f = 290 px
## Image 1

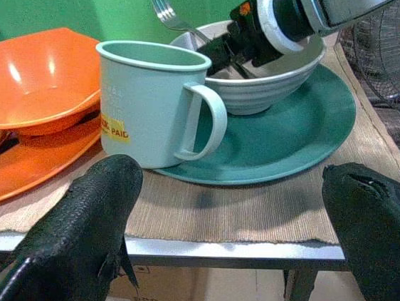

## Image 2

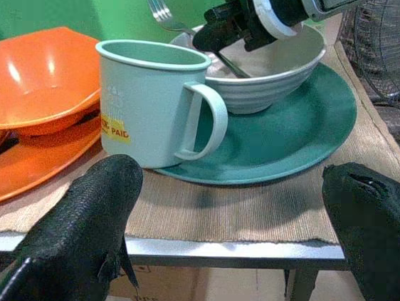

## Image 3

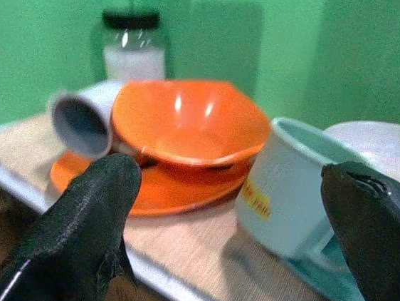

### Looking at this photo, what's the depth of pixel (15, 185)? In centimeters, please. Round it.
32 centimetres

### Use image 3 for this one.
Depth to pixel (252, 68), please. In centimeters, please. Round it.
45 centimetres

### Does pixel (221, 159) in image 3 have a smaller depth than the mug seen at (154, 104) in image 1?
nope

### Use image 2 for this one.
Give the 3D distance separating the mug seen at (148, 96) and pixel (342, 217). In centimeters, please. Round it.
14 centimetres

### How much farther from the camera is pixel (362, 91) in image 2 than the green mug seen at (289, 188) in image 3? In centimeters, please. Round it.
13 centimetres

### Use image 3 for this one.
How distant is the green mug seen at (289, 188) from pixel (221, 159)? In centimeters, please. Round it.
11 centimetres

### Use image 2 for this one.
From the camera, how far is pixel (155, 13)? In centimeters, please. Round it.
33 centimetres

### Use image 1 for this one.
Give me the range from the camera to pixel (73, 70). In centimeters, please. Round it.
36 centimetres

